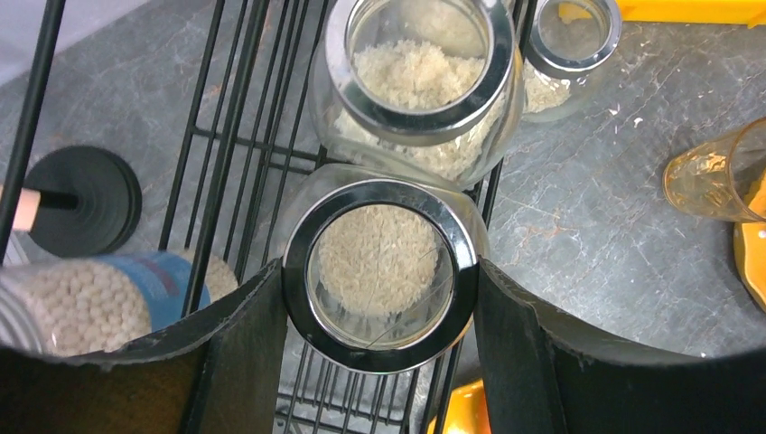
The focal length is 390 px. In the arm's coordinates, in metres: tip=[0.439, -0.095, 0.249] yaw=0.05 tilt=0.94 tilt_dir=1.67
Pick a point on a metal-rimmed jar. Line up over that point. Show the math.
Metal-rimmed jar: at (381, 339)
Where the gripper would land: (383, 268)
Gap right in the image ≈ 0.001 m
Gap up in the image ≈ -0.023 m
Image right, in the arm's axes = (cos(yaw), sin(yaw)) = (cos(0.05), sin(0.05)) = (0.999, 0.050)
Image up, in the arm's axes = (-sin(yaw), cos(yaw)) = (-0.050, 0.999)
Move = gap right × image right + gap up × image up = 0.001 × (0.999, 0.050) + (-0.023) × (-0.050, 0.999) = (0.002, -0.023) m
Target = tip + move = (0.439, -0.095) + (0.002, -0.023) = (0.441, -0.118) m
Length of the move = √(0.002² + (-0.023)²) = 0.023 m
Lined up to begin with (within 0.02 m)? 0.023 ≥ 0.02, so no
